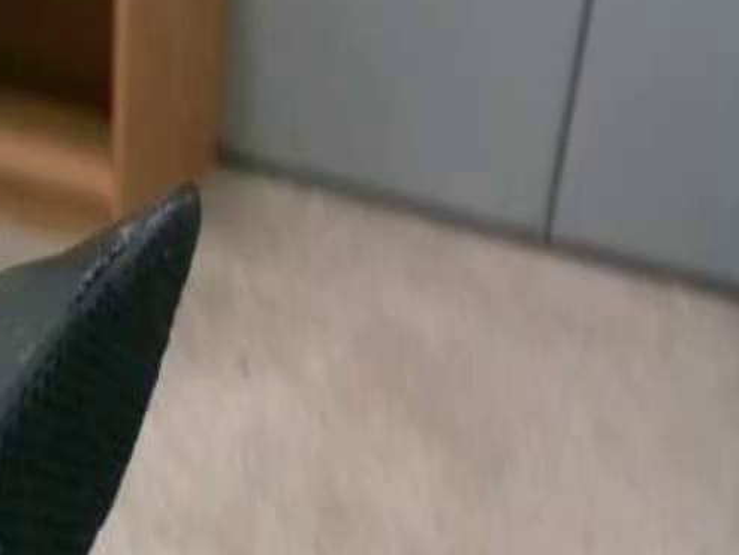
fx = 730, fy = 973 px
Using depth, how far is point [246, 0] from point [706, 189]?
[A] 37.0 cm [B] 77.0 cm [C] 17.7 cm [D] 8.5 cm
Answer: B
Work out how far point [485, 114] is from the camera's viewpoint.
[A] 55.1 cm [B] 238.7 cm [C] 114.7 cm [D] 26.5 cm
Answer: C
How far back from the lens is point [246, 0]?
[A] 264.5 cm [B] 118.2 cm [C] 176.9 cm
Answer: B
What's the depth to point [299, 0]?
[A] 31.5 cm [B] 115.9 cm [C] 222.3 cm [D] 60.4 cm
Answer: B
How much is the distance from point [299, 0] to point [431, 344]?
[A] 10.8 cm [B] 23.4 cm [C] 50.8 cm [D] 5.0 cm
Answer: C
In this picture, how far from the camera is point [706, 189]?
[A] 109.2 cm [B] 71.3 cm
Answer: A
